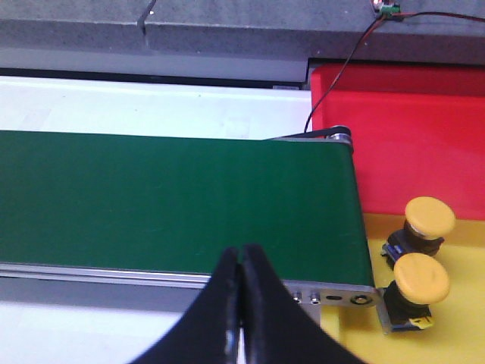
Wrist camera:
I'd like to know which is nearer the camera: the yellow tray near (455, 340) or the red tray near (414, 119).
the yellow tray

Find the distance between the yellow button near (421, 278) and the camera. No need to be exact.
26 centimeters

How wide is the yellow button near (421, 278), so I know how far to open the claw? No need to be exact.
4 centimeters

